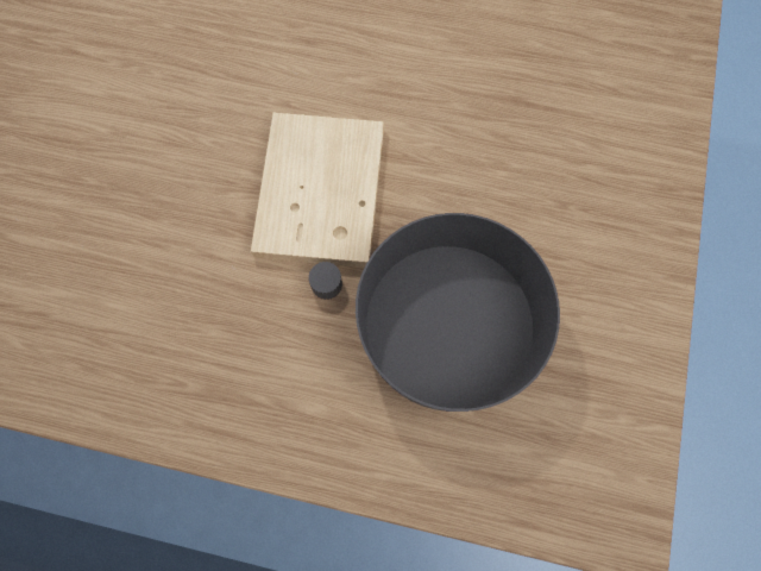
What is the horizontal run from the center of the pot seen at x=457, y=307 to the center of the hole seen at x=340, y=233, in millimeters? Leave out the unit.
158
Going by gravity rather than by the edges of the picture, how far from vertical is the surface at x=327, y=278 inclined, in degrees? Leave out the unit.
90
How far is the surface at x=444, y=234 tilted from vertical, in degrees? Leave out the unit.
6
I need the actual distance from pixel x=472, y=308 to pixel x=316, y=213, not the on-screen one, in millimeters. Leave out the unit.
204
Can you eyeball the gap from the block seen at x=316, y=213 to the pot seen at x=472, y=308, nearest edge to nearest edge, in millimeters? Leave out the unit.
16
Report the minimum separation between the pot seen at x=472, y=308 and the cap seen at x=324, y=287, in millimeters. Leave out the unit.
31
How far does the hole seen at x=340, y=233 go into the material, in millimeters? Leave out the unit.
9
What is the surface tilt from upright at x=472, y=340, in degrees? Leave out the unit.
90
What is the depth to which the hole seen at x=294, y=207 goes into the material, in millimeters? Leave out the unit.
8
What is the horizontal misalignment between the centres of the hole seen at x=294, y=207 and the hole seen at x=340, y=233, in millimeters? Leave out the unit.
60
